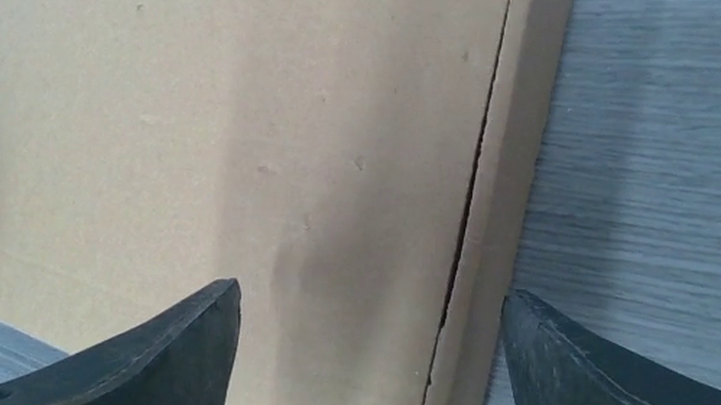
Operator: Check the distance from my fingertips to the cardboard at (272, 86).
a: 4.1 inches
b: 2.7 inches
c: 1.8 inches
Robot: b
